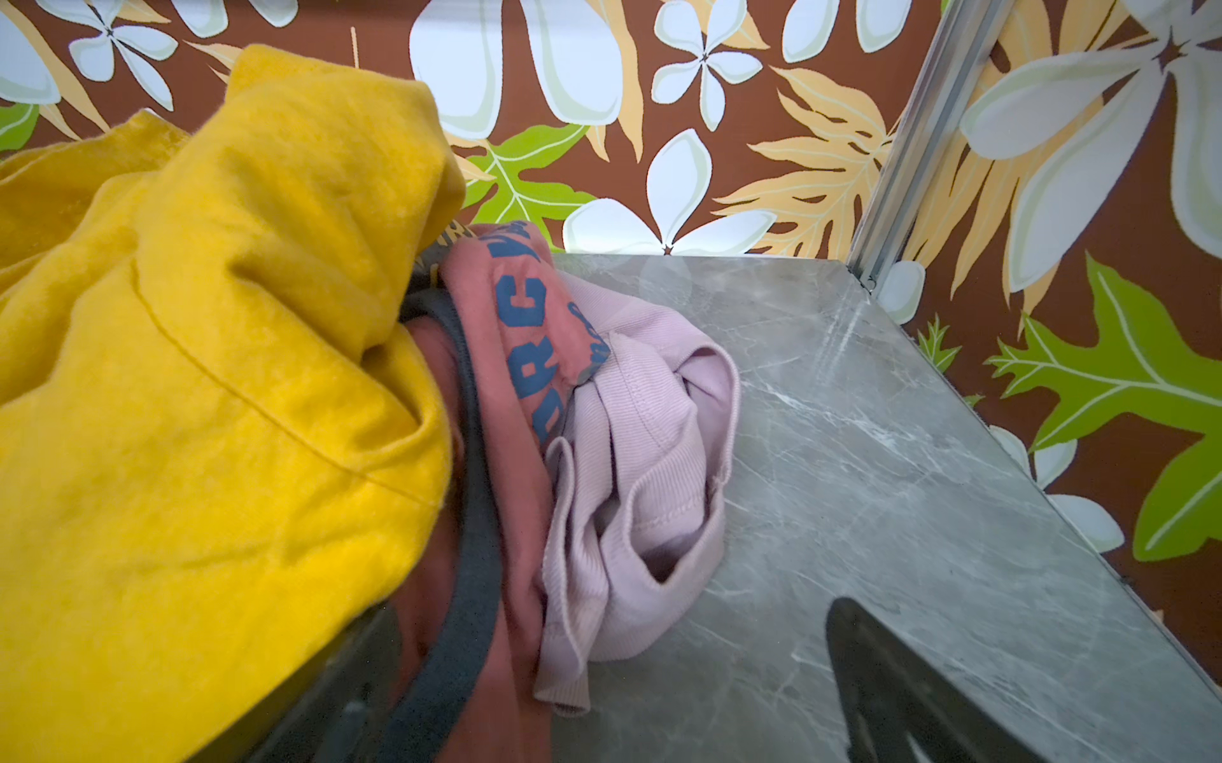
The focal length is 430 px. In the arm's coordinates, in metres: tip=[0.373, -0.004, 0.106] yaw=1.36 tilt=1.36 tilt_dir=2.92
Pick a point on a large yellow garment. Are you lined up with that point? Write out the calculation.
Large yellow garment: pixel (226, 435)
Going straight down, the gripper lands at: (597, 749)
Error right in the image ≈ -0.070 m
Error up in the image ≈ 0.014 m
Image right, in the arm's axes = (cos(yaw), sin(yaw)) = (cos(1.36), sin(1.36)) = (0.209, 0.978)
Image up, in the arm's axes = (-sin(yaw), cos(yaw)) = (-0.978, 0.209)
Move = error right * image right + error up * image up = -0.070 * (0.209, 0.978) + 0.014 * (-0.978, 0.209) = (-0.028, -0.066) m
Goal = tip + move = (0.373, -0.004) + (-0.028, -0.066) = (0.345, -0.070) m
Distance to move = sqrt((-0.028)^2 + (-0.066)^2) = 0.072 m
Lined up (within 0.02 m)? 0.072 >= 0.02, so no
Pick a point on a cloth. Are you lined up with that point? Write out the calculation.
Cloth: pixel (642, 449)
Going straight down, the gripper lands at: (597, 749)
Error right in the image ≈ 0.016 m
Error up in the image ≈ 0.081 m
Image right, in the arm's axes = (cos(yaw), sin(yaw)) = (cos(1.36), sin(1.36)) = (0.209, 0.978)
Image up, in the arm's axes = (-sin(yaw), cos(yaw)) = (-0.978, 0.209)
Move = error right * image right + error up * image up = 0.016 * (0.209, 0.978) + 0.081 * (-0.978, 0.209) = (-0.076, 0.033) m
Goal = tip + move = (0.373, -0.004) + (-0.076, 0.033) = (0.297, 0.029) m
Distance to move = sqrt((-0.076)^2 + 0.033^2) = 0.083 m
Lined up (within 0.02 m)? 0.083 >= 0.02, so no
